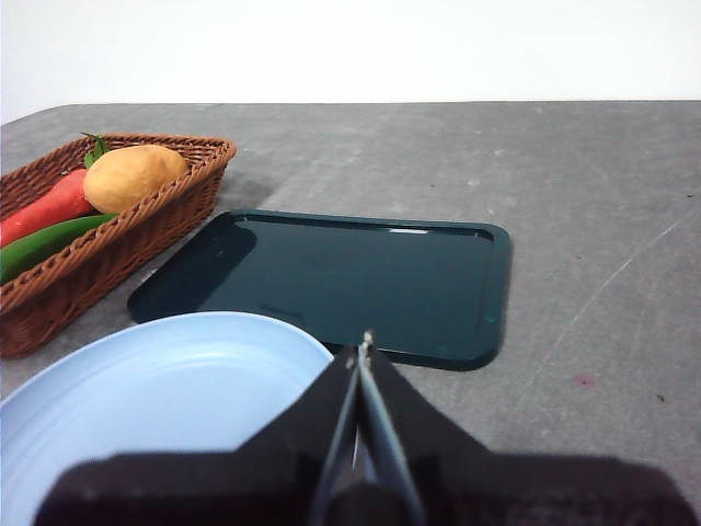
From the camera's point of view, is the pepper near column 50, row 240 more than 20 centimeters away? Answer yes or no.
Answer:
Yes.
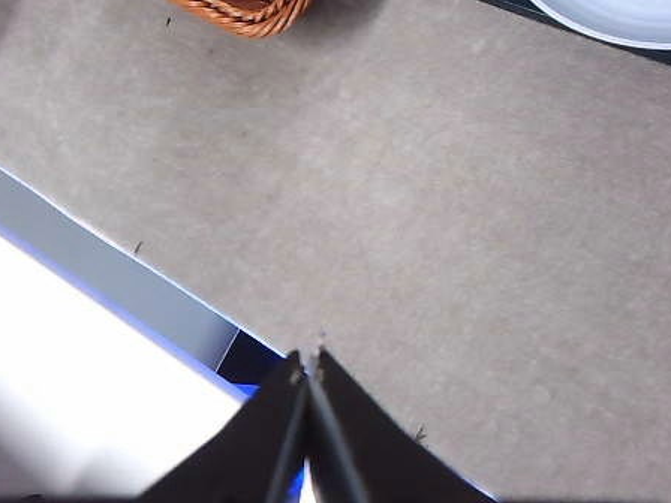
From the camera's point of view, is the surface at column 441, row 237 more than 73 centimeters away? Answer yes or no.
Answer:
No.
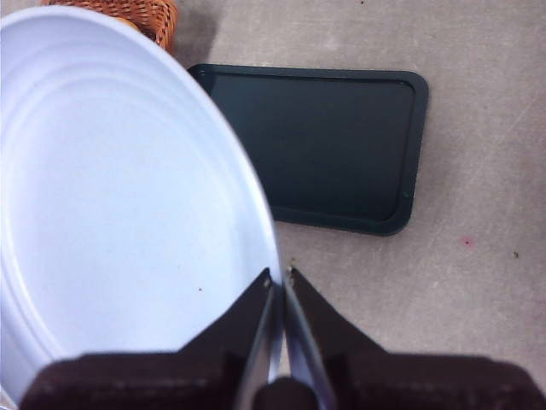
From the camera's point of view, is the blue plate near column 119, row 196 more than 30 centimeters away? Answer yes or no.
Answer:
No.
